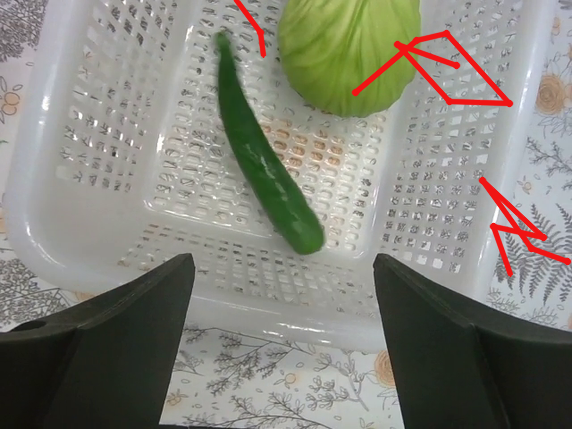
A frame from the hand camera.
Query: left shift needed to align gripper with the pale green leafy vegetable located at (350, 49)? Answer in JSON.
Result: {"answer": false}
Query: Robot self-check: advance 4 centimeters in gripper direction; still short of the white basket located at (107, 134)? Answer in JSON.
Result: {"answer": true}
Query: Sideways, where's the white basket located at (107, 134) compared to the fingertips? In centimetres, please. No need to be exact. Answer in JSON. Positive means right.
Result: {"right_cm": -11}
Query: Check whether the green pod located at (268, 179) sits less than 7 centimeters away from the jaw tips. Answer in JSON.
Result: {"answer": false}
